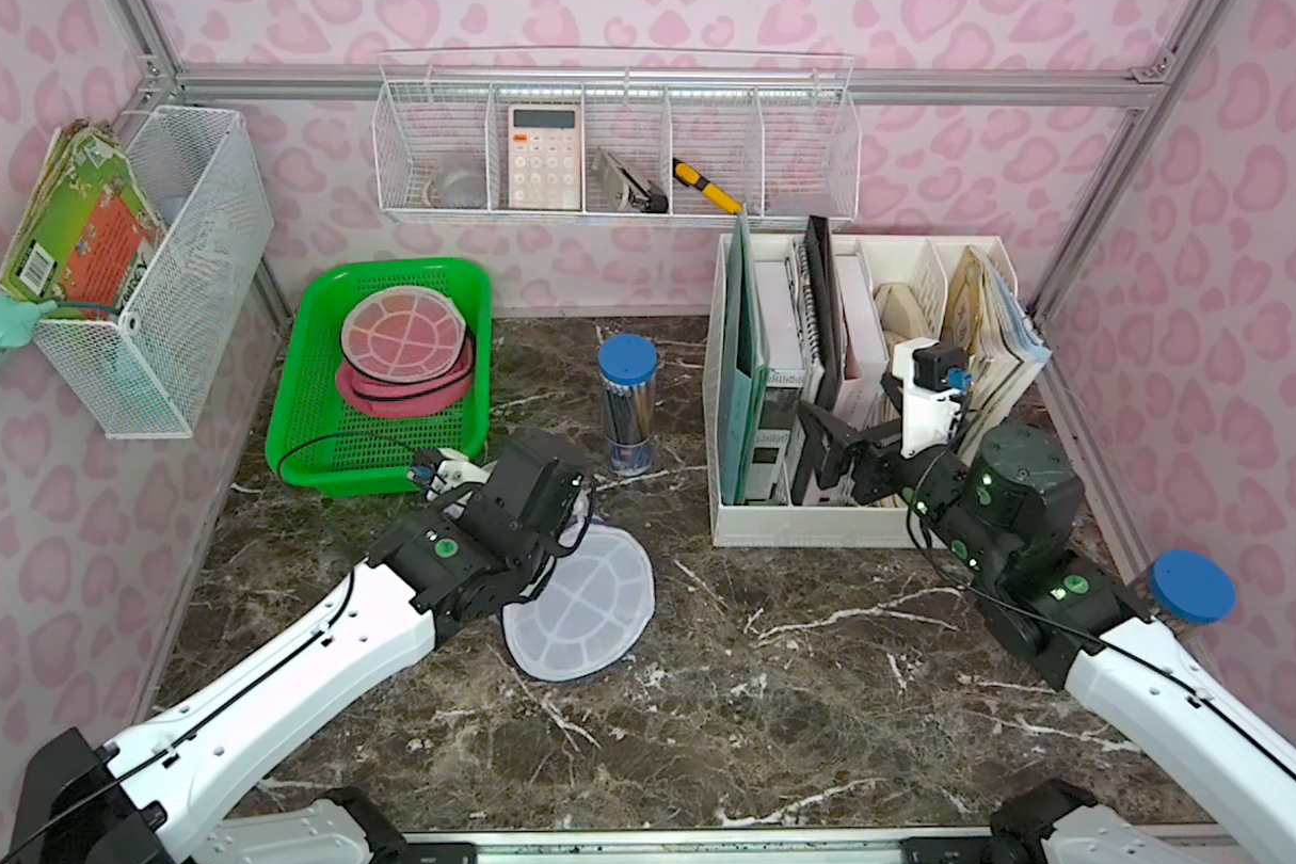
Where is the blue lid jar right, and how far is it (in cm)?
(1185, 585), 72.8 cm
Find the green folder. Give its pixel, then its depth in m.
(744, 377), 0.748 m
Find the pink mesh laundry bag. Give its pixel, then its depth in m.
(406, 350), 1.144 m
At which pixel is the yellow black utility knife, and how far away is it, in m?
(681, 171), 1.006 m
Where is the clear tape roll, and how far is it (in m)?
(463, 187), 0.951 m
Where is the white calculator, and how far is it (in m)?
(544, 144), 0.961 m
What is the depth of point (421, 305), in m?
1.16
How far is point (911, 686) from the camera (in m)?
0.87
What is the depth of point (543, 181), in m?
0.97
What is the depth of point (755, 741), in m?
0.84
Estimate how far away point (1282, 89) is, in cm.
82.8
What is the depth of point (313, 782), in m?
0.81
